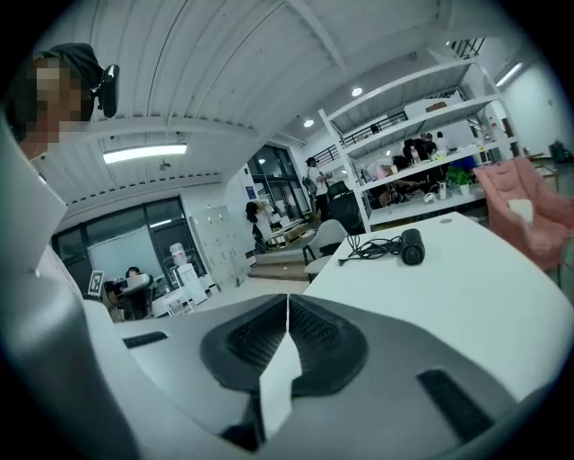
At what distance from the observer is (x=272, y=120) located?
200.2cm

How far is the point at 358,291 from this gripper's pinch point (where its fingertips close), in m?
0.27

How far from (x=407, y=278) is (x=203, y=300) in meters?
3.28

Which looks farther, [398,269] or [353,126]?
[353,126]

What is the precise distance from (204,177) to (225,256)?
2.11 m

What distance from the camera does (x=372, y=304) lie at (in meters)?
0.23

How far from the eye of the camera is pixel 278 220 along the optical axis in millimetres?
4455

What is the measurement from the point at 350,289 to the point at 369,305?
76mm

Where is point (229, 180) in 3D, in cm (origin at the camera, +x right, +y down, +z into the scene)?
(-159.6, -131.0, 346.5)

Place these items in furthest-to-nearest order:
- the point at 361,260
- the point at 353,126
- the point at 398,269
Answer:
the point at 353,126 → the point at 361,260 → the point at 398,269

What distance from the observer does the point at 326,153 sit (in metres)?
6.51

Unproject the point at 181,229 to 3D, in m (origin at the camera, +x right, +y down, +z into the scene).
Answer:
(-2.573, 0.051, 2.823)

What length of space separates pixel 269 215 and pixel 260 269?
1.99 metres

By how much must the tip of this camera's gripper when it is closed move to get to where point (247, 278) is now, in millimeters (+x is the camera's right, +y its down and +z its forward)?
(-892, 1092, 2783)

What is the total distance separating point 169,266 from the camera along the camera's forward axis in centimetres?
247.5

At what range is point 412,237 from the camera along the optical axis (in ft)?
0.91

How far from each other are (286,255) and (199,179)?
2.87m

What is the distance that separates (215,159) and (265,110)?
1.57 meters

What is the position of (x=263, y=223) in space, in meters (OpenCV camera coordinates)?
(-0.738, -0.132, 4.180)

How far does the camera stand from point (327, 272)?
432 millimetres

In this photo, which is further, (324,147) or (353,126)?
(324,147)

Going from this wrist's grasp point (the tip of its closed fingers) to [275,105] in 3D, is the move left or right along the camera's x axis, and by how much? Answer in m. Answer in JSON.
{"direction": "left", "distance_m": 0.175}

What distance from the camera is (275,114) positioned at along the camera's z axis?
1912mm

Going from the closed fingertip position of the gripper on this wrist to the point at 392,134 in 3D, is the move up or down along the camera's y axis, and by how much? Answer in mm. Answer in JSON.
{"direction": "up", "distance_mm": 975}

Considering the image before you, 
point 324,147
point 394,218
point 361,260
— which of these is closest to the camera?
point 361,260

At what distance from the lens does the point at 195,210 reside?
287.7cm

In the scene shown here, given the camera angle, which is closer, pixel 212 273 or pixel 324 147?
pixel 212 273
